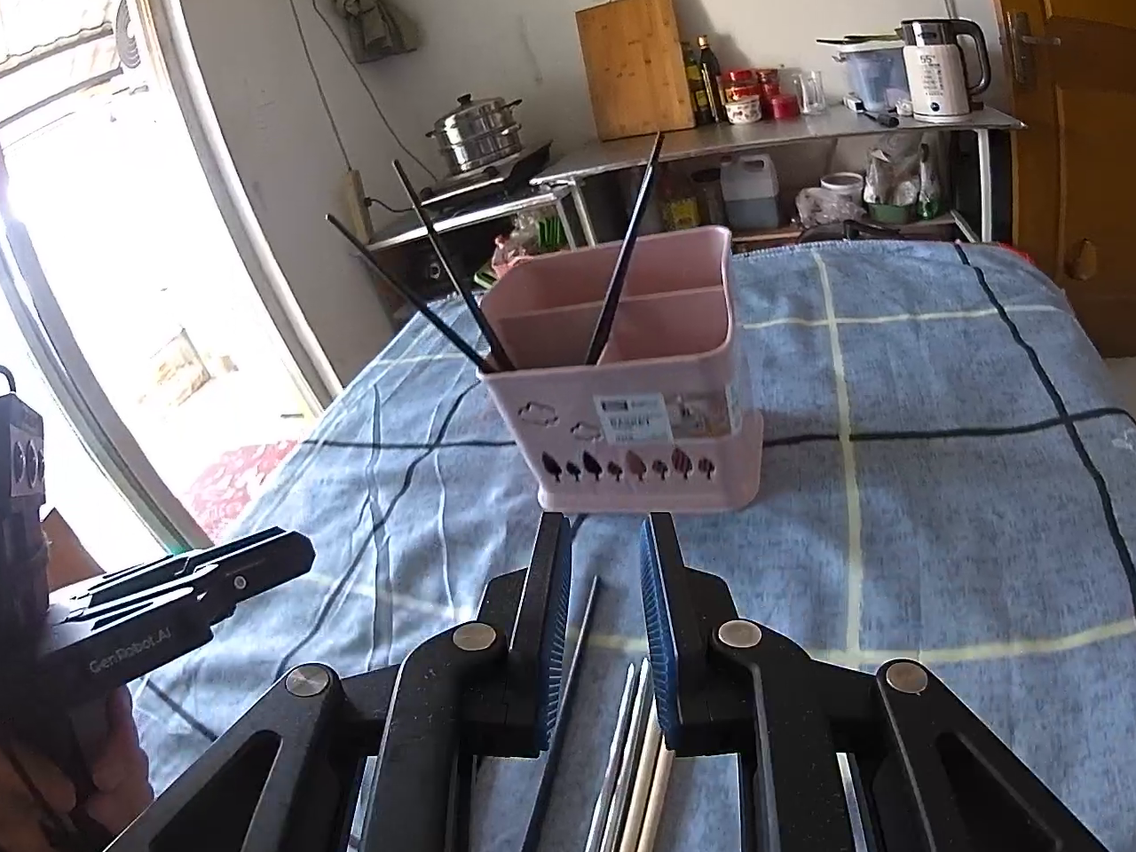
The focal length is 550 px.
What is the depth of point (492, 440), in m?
0.444
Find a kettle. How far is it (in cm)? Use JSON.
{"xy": [942, 91], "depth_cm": 86.9}
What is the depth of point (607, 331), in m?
0.271
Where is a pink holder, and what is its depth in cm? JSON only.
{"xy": [656, 428], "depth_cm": 29.7}
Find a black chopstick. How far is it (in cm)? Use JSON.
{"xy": [606, 328], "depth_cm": 26.9}
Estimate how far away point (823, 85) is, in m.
1.274
